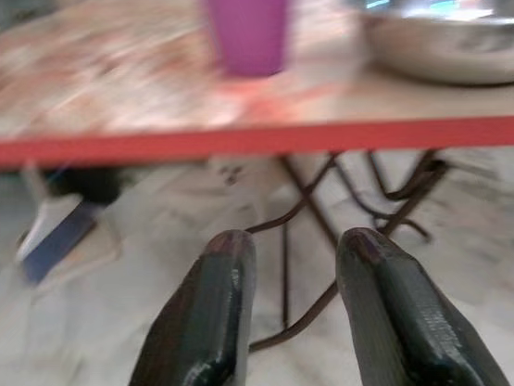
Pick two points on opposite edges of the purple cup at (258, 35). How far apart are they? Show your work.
Physical size ~ 5.1 cm
Opposite edges: (214, 35), (286, 35)
Size in pixels = 286 - 214 = 72 px
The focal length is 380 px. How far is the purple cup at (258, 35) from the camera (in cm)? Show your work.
Distance = focal length * physical size / size in pixels = 380 * 5.1 / 72 = 26.9 cm
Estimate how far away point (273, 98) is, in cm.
24.6
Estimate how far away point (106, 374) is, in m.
0.91
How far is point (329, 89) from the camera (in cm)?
25.4
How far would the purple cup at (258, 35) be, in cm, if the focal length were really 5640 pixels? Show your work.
Distance = focal length * physical size / size in pixels = 5640 * 5.1 / 72 = 399.5 cm
